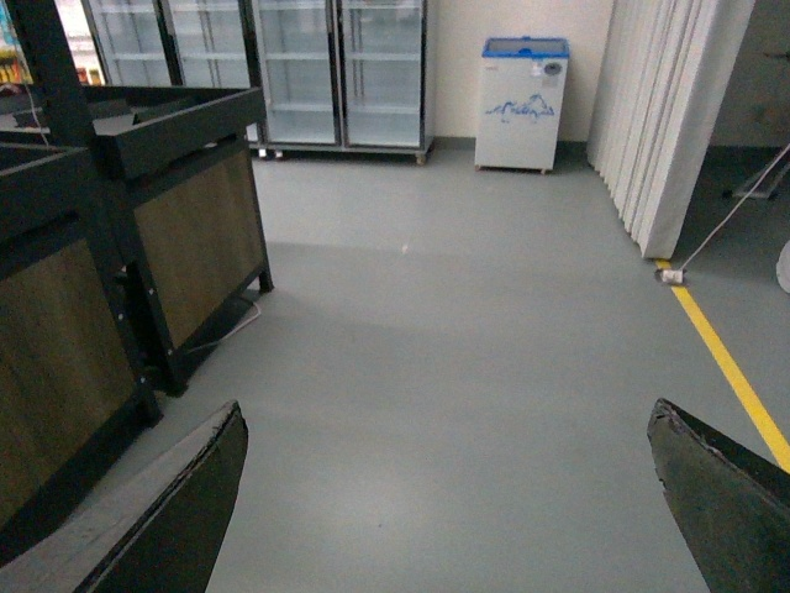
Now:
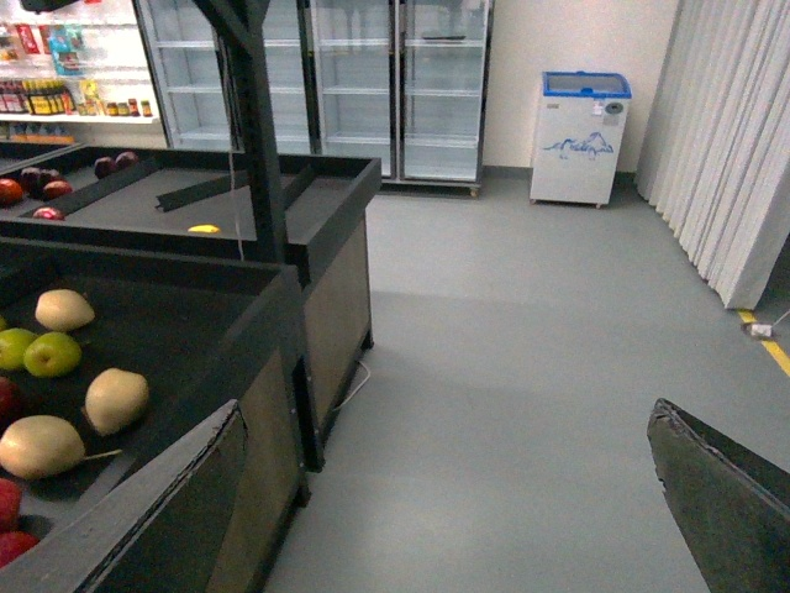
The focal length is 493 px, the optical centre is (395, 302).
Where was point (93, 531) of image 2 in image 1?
on the gripper
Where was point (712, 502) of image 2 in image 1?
on the gripper
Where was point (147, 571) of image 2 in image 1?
on the gripper
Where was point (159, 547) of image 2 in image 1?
on the gripper
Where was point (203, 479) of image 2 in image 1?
on the gripper
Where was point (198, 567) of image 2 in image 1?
on the gripper
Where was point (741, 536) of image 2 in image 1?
on the gripper
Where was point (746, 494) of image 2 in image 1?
on the gripper
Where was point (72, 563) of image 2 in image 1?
on the gripper
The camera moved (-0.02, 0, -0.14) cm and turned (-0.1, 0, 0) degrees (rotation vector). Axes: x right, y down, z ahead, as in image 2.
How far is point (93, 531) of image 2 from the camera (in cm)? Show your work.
Same point in image 1: it moves with the camera, so can't triangulate
Estimated depth: about 6.6 cm
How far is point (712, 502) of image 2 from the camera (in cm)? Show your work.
Same point in image 1: it moves with the camera, so can't triangulate
Estimated depth: about 8.2 cm
